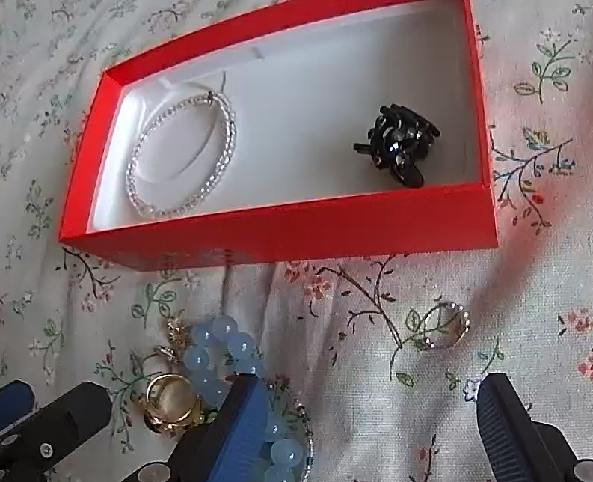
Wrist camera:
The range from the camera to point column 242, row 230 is 16 centimeters.
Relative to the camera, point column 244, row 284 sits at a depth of 21 centimeters.
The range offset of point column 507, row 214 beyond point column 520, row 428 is 8 centimeters.
